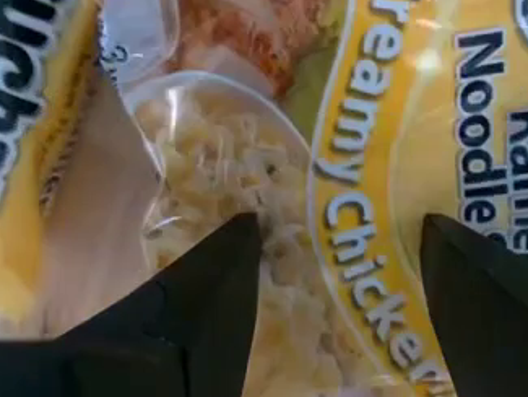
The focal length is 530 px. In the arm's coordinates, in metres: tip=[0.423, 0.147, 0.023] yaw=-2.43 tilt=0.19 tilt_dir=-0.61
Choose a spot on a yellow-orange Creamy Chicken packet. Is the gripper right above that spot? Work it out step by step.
Yellow-orange Creamy Chicken packet: pixel (418, 145)
Where the gripper would land: (343, 237)
Error right in the image ~ 0.014 m
Error up in the image ~ 0.019 m
Image right, in the arm's axes = (cos(yaw), sin(yaw)) = (cos(-2.43), sin(-2.43)) = (-0.757, -0.653)
Image up, in the arm's axes = (-sin(yaw), cos(yaw)) = (0.653, -0.757)
Move = error right * image right + error up * image up = 0.014 * (-0.757, -0.653) + 0.019 * (0.653, -0.757) = (0.002, -0.024) m
New position = tip + move = (0.423, 0.147) + (0.002, -0.024) = (0.425, 0.123) m
Length of the move = sqrt(0.002**2 + (-0.024)**2) = 0.024 m
Lined up (within 0.02 m)? 0.024 >= 0.02, so no
